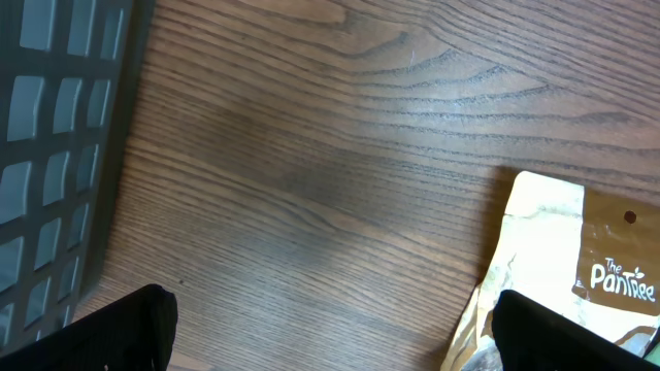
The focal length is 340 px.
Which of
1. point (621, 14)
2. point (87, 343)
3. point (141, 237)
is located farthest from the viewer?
point (141, 237)

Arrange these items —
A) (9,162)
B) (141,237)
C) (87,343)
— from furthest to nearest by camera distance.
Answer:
(141,237) > (9,162) > (87,343)

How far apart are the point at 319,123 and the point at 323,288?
0.121m

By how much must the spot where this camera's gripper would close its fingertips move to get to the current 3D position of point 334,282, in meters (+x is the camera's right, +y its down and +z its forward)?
(0.003, 0.038, 0.153)

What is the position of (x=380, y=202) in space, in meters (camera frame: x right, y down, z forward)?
(0.034, 0.011, 0.232)

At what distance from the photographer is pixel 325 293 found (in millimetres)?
250

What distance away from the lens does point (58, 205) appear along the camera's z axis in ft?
0.554

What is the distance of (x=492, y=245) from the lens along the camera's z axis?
234mm

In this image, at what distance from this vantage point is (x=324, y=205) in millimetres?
235

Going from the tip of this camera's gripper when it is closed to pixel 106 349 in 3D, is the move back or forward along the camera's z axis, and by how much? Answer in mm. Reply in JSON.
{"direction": "back", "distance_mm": 25}

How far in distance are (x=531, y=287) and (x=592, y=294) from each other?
0.033 metres

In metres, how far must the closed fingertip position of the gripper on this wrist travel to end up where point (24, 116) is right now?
0.141

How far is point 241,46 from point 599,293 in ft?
0.893

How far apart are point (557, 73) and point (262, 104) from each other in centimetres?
18.8

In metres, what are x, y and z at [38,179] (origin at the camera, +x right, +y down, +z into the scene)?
(-0.133, -0.003, 0.150)

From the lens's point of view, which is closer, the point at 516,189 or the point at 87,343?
the point at 87,343

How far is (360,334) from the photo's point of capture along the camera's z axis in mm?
257

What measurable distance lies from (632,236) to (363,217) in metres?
0.172

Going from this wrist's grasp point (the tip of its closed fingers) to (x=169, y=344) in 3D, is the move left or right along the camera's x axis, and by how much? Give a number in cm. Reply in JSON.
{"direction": "left", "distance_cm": 4.7}

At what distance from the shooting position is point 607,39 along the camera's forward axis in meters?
0.201

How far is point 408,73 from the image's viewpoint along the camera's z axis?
21.3 cm

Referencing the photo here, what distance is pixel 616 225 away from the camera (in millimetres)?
214

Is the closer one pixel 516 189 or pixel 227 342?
pixel 516 189

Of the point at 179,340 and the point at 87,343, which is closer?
the point at 87,343

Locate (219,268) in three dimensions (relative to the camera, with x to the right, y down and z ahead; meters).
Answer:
(-0.084, 0.062, 0.251)

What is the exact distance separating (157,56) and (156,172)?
0.079 meters

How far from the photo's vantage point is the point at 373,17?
207 millimetres
